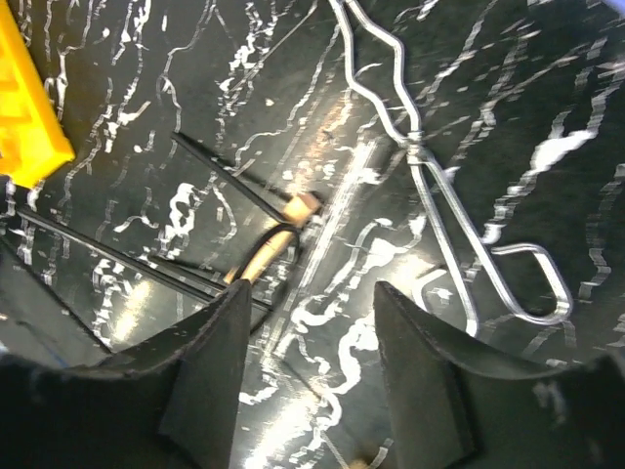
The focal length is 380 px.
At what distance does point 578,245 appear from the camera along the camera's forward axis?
0.198 meters

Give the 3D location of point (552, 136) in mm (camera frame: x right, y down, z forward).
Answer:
(120, -52, 193)

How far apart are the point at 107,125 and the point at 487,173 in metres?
0.291

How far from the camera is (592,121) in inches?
7.28

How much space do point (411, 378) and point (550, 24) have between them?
192 mm

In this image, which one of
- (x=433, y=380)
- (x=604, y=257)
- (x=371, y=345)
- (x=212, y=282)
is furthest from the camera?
(x=212, y=282)

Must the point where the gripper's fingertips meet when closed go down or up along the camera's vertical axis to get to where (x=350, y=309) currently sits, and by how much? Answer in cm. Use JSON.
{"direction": "down", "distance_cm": 2.8}

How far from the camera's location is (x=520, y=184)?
0.666 feet

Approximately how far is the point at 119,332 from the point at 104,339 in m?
0.025

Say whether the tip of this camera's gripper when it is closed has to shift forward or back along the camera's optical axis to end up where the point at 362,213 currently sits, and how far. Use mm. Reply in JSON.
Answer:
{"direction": "forward", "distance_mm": 92}

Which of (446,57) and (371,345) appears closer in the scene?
(446,57)

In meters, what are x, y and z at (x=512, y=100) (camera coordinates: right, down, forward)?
(0.101, -0.072, 0.196)

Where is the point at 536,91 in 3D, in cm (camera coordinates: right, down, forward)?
(11.1, -7.5, 19.1)

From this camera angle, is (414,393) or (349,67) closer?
(414,393)

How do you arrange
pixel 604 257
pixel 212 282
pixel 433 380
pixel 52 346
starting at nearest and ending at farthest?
pixel 433 380 < pixel 604 257 < pixel 212 282 < pixel 52 346

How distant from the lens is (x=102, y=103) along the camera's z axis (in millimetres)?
310

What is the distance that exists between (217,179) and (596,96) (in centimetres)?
23.1

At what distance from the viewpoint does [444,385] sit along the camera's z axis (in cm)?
6.1

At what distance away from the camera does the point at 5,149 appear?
338 millimetres

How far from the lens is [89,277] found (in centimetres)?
36.4

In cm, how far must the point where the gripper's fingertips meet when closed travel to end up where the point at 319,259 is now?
11.2

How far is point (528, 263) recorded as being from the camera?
20.9cm

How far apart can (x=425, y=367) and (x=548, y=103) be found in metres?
0.178

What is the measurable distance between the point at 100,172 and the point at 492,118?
0.307 m

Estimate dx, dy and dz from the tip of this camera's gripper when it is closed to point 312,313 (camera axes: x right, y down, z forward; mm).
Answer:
(-1, 33, 123)

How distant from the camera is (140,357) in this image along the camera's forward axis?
75 millimetres
